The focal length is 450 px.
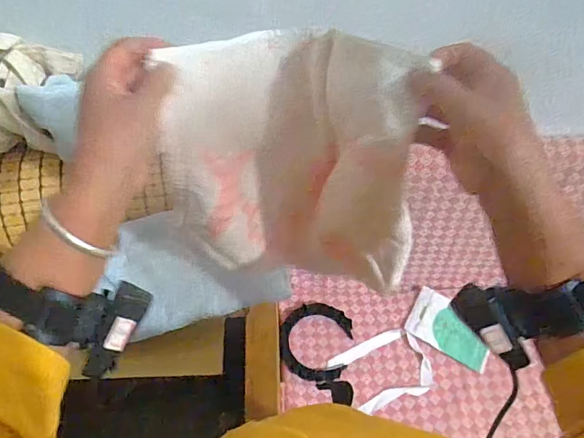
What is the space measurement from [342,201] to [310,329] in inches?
27.41

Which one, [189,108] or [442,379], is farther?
[442,379]

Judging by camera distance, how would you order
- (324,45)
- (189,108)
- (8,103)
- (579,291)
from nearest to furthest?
1. (579,291)
2. (189,108)
3. (324,45)
4. (8,103)

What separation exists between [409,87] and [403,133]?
36mm

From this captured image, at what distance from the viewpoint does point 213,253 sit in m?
0.560

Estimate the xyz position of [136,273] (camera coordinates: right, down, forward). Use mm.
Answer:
(-234, 82, 674)

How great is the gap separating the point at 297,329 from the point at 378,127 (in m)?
0.816

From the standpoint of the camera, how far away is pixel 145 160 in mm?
341

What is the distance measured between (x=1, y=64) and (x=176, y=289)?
1.466 feet

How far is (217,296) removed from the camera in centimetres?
66.6

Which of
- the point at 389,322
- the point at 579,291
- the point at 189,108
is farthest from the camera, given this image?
the point at 389,322

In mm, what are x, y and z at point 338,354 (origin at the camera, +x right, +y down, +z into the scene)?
(111, 324, 1091)

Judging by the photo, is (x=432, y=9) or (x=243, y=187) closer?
(x=243, y=187)

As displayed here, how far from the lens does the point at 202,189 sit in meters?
0.451

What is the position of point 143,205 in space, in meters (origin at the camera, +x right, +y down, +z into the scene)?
(-0.238, -0.021, 0.716)

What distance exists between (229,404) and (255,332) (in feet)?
0.505

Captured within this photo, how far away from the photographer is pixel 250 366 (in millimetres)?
953

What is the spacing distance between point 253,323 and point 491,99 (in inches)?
29.66

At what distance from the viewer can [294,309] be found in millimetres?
1144

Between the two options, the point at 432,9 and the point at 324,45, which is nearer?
the point at 324,45

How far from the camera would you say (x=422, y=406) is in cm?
105.0

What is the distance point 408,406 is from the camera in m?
1.048

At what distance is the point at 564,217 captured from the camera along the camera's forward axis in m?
0.329
